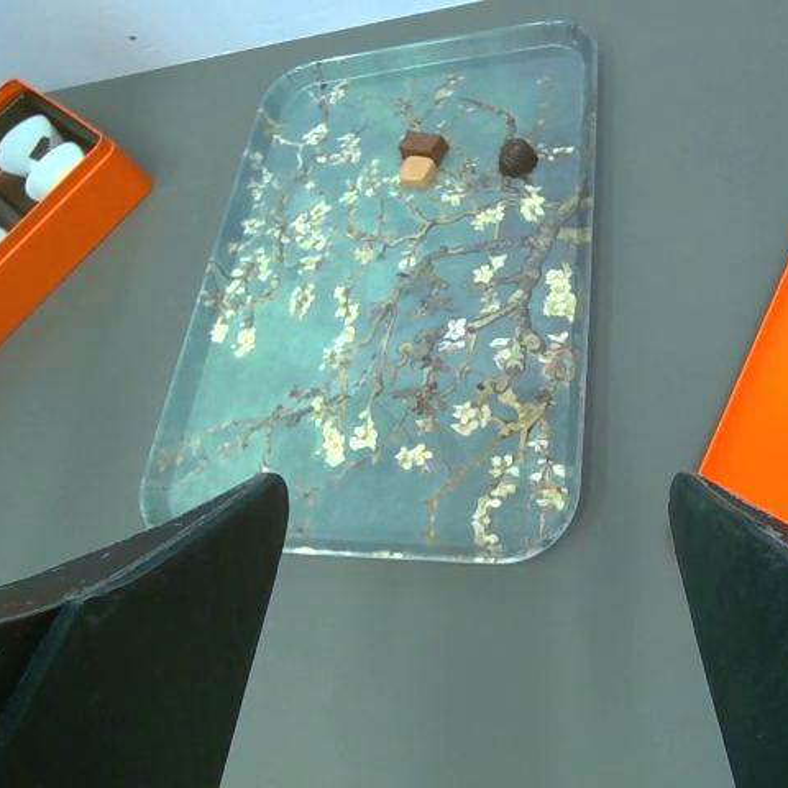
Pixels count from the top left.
(1) Left or right: where is the blossom-print tray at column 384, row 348 relative to the jaws?
Solution: left
(2) How far forward, along the gripper's axis, is the blossom-print tray from the tips of the jaws, in centimeters?
Solution: 24.1
